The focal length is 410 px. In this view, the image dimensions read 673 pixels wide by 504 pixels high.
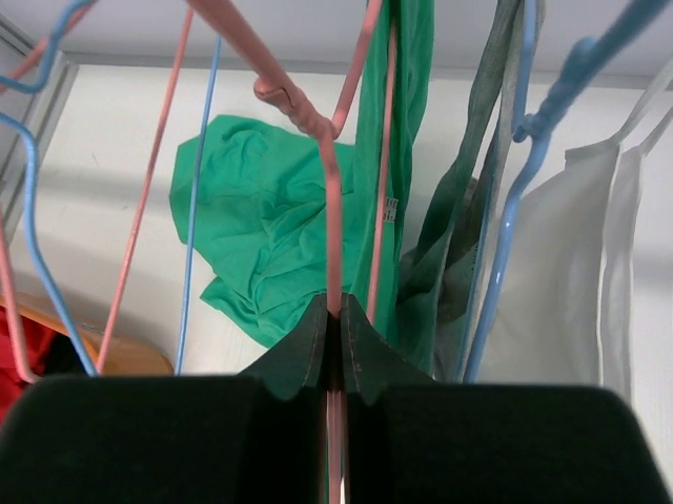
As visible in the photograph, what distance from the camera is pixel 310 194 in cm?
56.5

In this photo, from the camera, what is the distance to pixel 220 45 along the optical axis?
2.116 feet

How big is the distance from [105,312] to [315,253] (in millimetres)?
343

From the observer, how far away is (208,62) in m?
0.683

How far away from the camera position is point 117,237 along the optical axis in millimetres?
632

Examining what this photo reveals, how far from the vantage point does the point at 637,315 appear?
472 millimetres

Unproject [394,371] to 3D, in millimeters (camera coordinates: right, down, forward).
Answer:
(11, 22, 80)

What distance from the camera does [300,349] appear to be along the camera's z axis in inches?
3.69

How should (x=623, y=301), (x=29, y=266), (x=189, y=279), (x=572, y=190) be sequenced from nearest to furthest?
1. (x=623, y=301)
2. (x=572, y=190)
3. (x=189, y=279)
4. (x=29, y=266)

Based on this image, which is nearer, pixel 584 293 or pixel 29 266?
pixel 584 293

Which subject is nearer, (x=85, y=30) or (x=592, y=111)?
(x=592, y=111)

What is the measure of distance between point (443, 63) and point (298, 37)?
8.53 inches

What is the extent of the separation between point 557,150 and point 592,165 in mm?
270

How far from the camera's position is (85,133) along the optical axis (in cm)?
69.6

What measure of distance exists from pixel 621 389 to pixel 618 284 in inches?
2.65

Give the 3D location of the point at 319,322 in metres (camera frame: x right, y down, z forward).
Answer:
(-0.005, 0.018, 0.113)

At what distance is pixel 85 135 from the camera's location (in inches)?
27.34
